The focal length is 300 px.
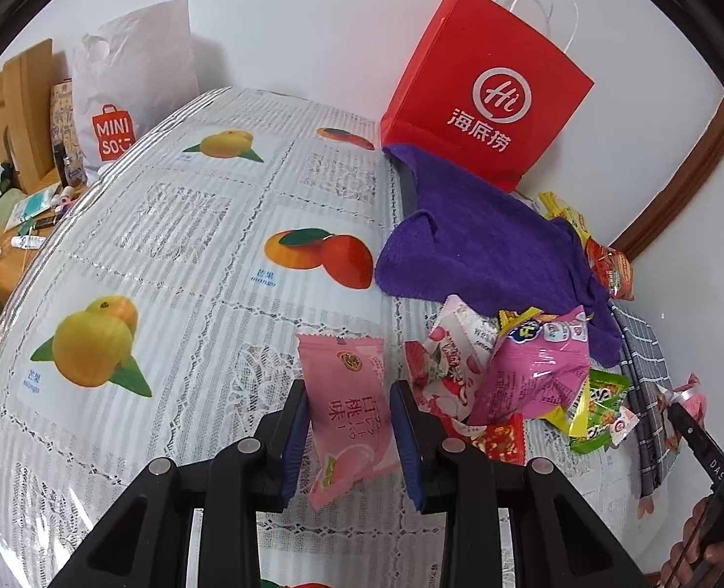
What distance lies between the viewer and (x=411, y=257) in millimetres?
211

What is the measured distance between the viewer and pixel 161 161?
0.729 ft

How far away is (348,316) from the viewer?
197mm

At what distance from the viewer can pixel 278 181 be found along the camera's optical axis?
257 millimetres

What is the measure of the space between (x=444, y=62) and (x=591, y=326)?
35.1cm

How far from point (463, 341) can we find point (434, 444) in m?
0.141

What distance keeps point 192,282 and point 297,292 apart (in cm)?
6.9

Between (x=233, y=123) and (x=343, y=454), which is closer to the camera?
(x=343, y=454)

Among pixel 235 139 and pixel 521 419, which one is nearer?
pixel 521 419

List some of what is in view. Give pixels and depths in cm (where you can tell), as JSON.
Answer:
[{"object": "white shopping bag", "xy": [130, 94]}, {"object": "small pale-pink peach candy packet", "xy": [350, 408], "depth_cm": 10.6}, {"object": "fruit-print tablecloth", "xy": [169, 285], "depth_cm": 16.1}]

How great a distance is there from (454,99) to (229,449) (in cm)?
41.4

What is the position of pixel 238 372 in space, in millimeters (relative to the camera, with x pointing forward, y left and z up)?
(149, 66, -42)

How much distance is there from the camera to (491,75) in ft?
0.908

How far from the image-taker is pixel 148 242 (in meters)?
0.171

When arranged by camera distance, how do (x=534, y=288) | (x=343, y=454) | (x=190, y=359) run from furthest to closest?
(x=534, y=288) → (x=190, y=359) → (x=343, y=454)

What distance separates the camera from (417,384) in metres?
0.166

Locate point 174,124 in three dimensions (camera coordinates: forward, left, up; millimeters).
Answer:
(267, 221, 209)

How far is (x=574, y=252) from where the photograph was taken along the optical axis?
0.394m
